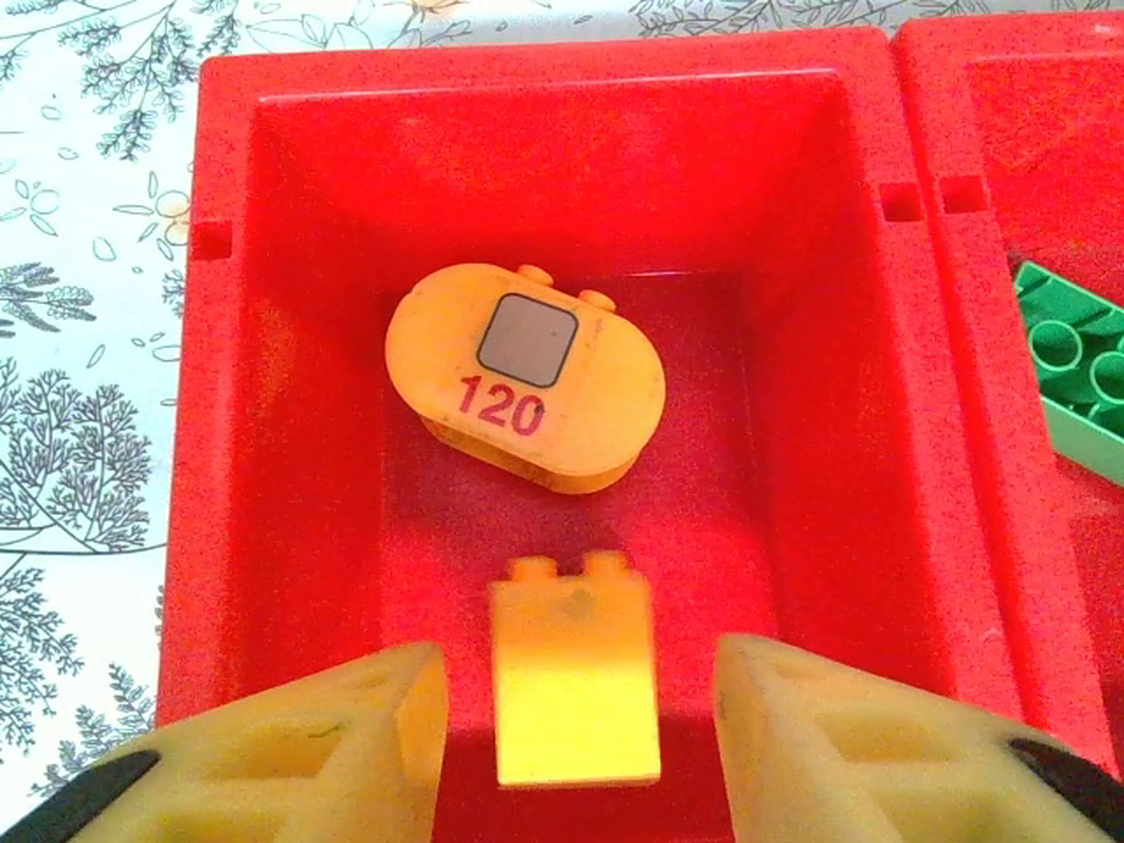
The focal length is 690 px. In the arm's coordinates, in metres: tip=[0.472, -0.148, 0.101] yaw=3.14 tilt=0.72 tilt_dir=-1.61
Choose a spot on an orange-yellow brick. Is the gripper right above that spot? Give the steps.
Orange-yellow brick: pixel (576, 712)
Going straight down, the gripper lands at: (574, 656)
Error right in the picture: about 0.000 m
Error up in the picture: about -0.010 m
Picture right, in the arm's axes = (cos(yaw), sin(yaw)) = (cos(3.14), sin(3.14)) = (-1.000, 0.002)
Picture up, in the arm's axes = (-sin(yaw), cos(yaw)) = (-0.002, -1.000)
Move = error right * picture right + error up * picture up = 0.000 * (-1.000, 0.002) + (-0.010) * (-0.002, -1.000) = (0.000, 0.010) m
Goal = tip + move = (0.472, -0.148) + (0.000, 0.010) = (0.472, -0.138) m
Distance to move = sqrt(0.000^2 + 0.010^2) = 0.010 m
Lined up (within 0.02 m)? 0.010 < 0.02, so yes
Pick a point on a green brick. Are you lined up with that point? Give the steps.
Green brick: pixel (1075, 360)
Going straight down, the gripper lands at: (574, 656)
Error right in the picture: about 0.121 m
Error up in the picture: about 0.063 m
Picture right, in the arm's axes = (cos(yaw), sin(yaw)) = (cos(3.14), sin(3.14)) = (-1.000, 0.002)
Picture up, in the arm's axes = (-sin(yaw), cos(yaw)) = (-0.002, -1.000)
Move = error right * picture right + error up * picture up = 0.121 * (-1.000, 0.002) + 0.063 * (-0.002, -1.000) = (-0.121, -0.063) m
Goal = tip + move = (0.472, -0.148) + (-0.121, -0.063) = (0.351, -0.211) m
Distance to move = sqrt((-0.121)^2 + (-0.063)^2) = 0.136 m
Lined up (within 0.02 m)? 0.136 >= 0.02, so no
